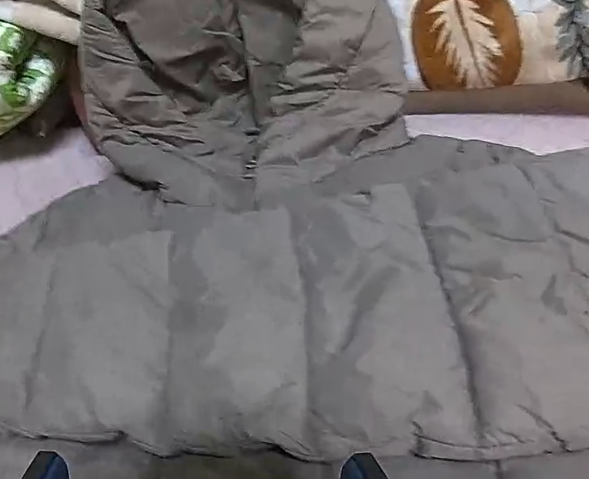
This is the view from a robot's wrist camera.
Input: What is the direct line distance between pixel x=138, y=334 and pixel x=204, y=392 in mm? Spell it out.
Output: Fifty millimetres
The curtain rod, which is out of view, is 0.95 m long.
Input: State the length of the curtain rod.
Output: 0.95 m
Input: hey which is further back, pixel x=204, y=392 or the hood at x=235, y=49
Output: The hood at x=235, y=49
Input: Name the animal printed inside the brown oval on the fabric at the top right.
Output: It's a leaf or feather shape, not an animal.
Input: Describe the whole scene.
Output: A grey-brown quilted puffer jacket with a hood is spread out flat on a pale pinkish surface. Behind it are patterned fabrics, including a green and white one at the left and a cream one with a brown oval motif at the right. Two dark gripper tips show at the bottom edge.
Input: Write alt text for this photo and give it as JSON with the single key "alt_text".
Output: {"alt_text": "A grey-brown hooded puffer jacket laid flat on a pale pinkish surface, with patterned fabrics behind it and two dark gripper tips at the bottom edge."}
